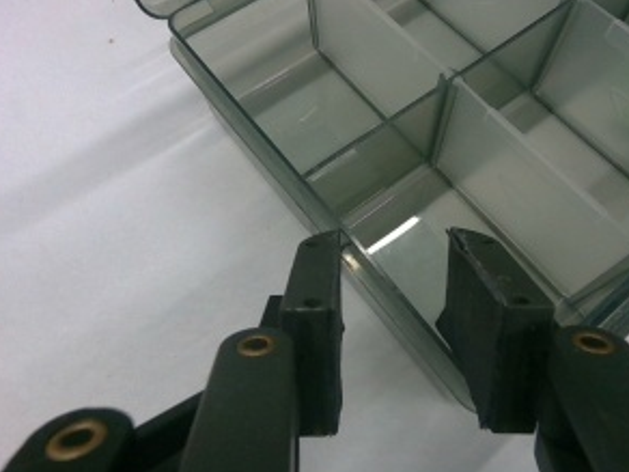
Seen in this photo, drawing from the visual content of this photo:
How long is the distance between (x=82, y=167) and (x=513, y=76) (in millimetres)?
147

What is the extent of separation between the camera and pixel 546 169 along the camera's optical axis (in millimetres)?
106

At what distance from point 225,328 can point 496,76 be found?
110mm

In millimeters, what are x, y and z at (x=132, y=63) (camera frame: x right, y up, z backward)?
(-69, 66, -186)

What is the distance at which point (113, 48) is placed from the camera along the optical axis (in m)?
0.190

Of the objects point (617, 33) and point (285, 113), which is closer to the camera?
point (617, 33)

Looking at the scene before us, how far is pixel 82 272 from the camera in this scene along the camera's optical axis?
0.152 metres

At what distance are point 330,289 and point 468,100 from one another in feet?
0.227

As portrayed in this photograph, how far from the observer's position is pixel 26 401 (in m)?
0.138

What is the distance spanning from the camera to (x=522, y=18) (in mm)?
146

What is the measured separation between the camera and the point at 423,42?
175 mm

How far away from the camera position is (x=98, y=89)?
0.182 m

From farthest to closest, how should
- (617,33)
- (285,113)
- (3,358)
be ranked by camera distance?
(285,113) > (3,358) > (617,33)

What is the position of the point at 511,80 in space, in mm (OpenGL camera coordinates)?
(63, 50, -144)

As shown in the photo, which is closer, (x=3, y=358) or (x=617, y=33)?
(x=617, y=33)

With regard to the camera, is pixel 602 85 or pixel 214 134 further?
pixel 214 134

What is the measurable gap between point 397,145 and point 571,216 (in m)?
0.049

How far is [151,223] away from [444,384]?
10.4 centimetres

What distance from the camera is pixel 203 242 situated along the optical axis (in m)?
0.153

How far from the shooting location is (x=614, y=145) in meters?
0.145

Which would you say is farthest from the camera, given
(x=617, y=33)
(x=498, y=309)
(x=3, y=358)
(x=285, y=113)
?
(x=285, y=113)

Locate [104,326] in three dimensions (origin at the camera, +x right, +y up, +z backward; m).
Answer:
(-0.062, -0.027, -0.145)

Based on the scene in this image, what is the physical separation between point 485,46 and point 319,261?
0.128 m
